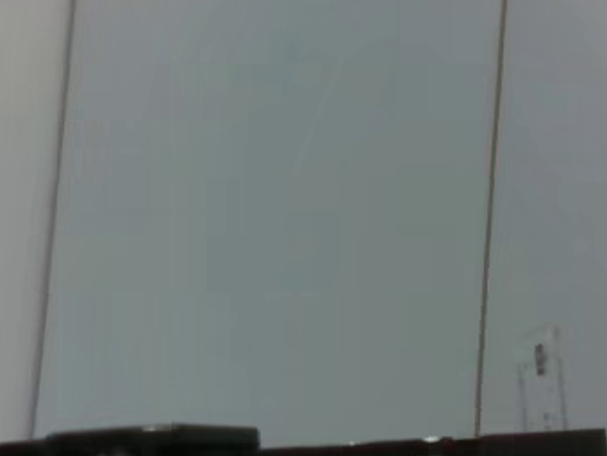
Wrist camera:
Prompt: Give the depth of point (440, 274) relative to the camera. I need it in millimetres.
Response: approx. 580 millimetres

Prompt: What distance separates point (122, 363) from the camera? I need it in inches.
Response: approx. 30.0 inches

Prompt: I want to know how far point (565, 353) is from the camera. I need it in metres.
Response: approx. 0.518 metres

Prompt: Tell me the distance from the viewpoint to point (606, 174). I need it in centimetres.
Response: approx. 52.1 centimetres

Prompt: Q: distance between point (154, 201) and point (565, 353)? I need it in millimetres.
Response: approx. 350 millimetres

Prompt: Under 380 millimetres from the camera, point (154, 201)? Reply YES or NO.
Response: NO

